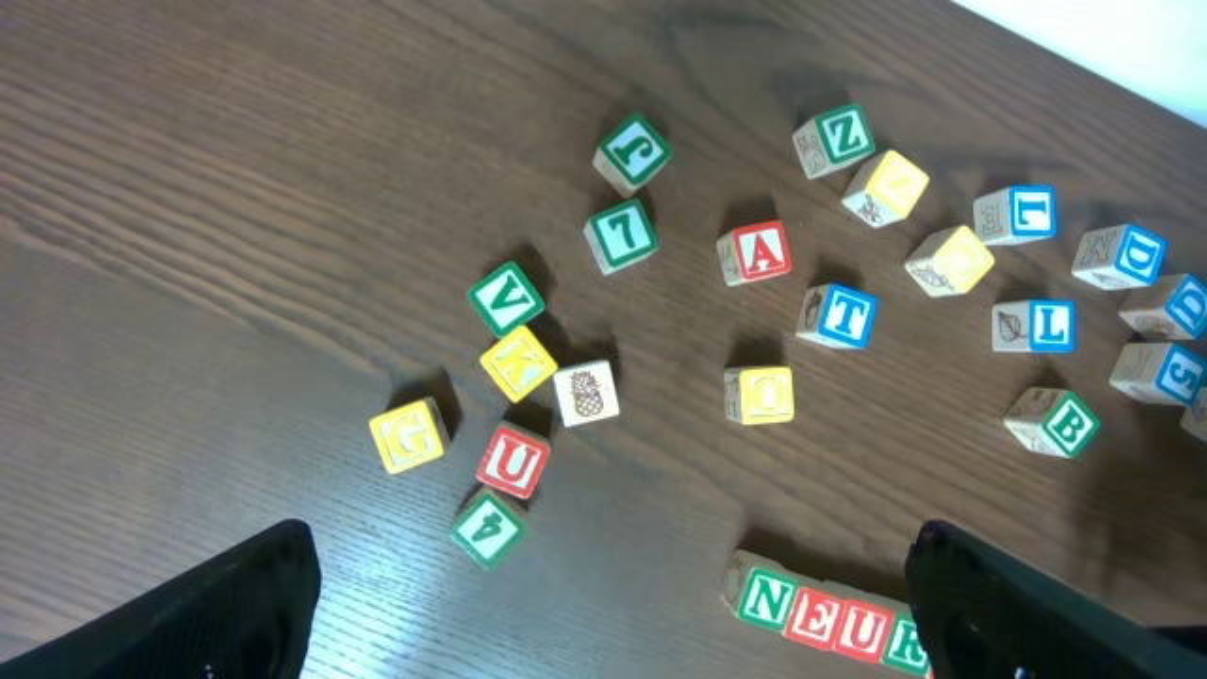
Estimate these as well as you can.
To line the yellow cube near (x=517, y=361) up horizontally with the yellow-topped cube near (x=891, y=182) in the image, which way should it slide, right or left?
[A] right
[B] left
Answer: A
If the items were listed from top to bottom as they appear in the image, would the yellow-faced cube near (x=760, y=404) come before the yellow-topped cube near (x=891, y=182)?
[A] no
[B] yes
Answer: A
If the yellow-topped cube near (x=891, y=182) were shoved to the right across the picture, would it head toward the edge or the middle?
[A] the edge
[B] the middle
Answer: A
If a robot misplaced the block near (x=1121, y=251) onto the yellow-faced cube near (x=760, y=404)'s location, which direction in the image fixes it, left or right?
[A] left
[B] right
Answer: B
If a push sent the yellow-faced cube near (x=760, y=404) sliding toward the block near (x=1121, y=251), which direction would it head from the camera's viewpoint, right or left?
[A] left
[B] right
Answer: B
